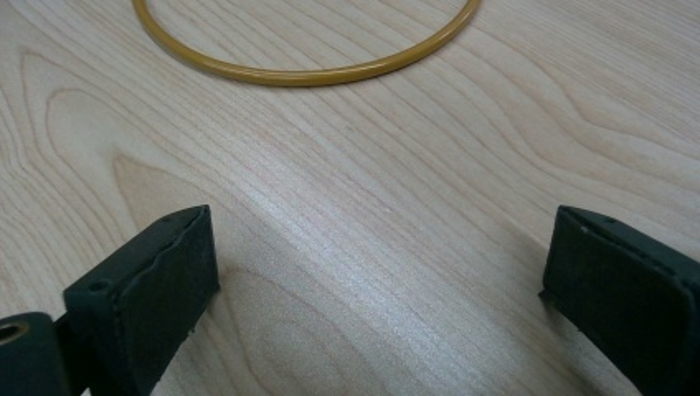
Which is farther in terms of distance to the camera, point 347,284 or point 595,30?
point 595,30

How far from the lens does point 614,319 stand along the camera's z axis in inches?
2.62

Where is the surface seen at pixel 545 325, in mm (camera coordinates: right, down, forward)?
(51, 33, 93)

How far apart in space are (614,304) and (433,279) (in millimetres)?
42

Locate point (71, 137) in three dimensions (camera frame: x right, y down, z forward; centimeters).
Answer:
(-9.4, -2.0, 12.1)

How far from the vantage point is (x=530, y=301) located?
96 mm

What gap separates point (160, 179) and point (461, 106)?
4.07 inches

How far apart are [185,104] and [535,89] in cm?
12.6

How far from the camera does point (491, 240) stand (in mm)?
104

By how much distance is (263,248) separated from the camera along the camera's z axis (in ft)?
0.336

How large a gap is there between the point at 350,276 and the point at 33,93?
134 mm

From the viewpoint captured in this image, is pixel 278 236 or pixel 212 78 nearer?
pixel 278 236

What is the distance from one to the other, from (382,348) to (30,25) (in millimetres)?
186

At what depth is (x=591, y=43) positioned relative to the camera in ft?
0.464

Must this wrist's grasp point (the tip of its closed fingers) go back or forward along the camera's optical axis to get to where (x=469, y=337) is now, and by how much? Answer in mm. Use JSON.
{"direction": "back", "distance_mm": 21}

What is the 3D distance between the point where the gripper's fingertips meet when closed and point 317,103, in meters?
0.047

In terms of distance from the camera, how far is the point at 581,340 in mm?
91

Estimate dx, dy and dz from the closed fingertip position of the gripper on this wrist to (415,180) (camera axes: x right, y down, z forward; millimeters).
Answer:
(12, -12, 0)

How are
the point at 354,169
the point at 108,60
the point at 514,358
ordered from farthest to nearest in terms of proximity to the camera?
the point at 108,60 > the point at 354,169 > the point at 514,358

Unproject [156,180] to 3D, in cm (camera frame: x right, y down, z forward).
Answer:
(-6.1, -0.5, 11.3)

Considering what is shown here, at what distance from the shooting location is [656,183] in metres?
0.112

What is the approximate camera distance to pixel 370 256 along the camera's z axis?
0.101 meters

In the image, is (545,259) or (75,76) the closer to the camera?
(545,259)

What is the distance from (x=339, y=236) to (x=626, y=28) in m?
0.147

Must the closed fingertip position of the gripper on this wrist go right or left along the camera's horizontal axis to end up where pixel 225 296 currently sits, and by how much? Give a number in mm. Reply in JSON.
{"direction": "left", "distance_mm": 42}

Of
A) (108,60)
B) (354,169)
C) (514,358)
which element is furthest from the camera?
(108,60)

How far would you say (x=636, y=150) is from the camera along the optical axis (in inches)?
4.64
